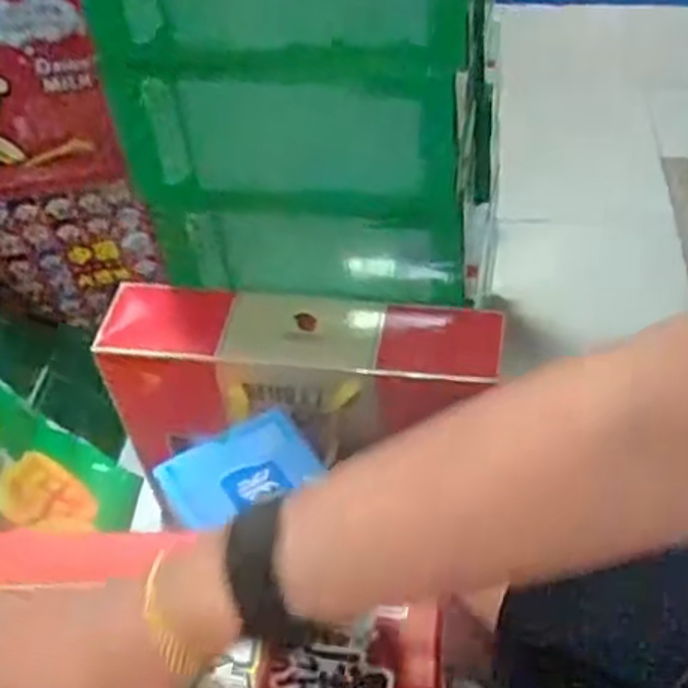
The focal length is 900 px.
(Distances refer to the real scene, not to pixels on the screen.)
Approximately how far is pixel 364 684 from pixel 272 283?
74.1 centimetres

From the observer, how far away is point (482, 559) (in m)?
0.352

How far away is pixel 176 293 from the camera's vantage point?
106.8 cm

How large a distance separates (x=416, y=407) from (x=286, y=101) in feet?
1.090

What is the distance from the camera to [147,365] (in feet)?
3.416

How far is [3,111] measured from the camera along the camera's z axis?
1.137 meters

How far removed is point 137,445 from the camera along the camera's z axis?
1.118 meters

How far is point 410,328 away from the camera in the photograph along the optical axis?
1099 millimetres

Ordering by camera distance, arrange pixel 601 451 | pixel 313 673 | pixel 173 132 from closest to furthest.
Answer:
pixel 601 451
pixel 313 673
pixel 173 132

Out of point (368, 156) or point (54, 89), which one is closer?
point (368, 156)

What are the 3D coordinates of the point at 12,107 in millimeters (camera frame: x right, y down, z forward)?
(-376, -270, 1136)

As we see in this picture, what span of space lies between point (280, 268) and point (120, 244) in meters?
0.261

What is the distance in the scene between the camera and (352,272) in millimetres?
1124

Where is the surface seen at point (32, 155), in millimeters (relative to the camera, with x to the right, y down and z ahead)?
(-367, -223, 1171)

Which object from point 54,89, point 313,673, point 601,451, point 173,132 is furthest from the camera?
point 54,89

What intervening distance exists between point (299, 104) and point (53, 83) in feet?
1.192

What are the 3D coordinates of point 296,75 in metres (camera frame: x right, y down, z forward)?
(-0.040, -0.249, 0.878)

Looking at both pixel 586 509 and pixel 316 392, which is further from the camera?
pixel 316 392

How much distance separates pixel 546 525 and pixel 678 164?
5.441 ft

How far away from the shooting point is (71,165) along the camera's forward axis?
1185mm

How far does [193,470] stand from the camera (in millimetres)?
872

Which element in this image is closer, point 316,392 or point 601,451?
point 601,451

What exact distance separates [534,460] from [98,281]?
1.035 m
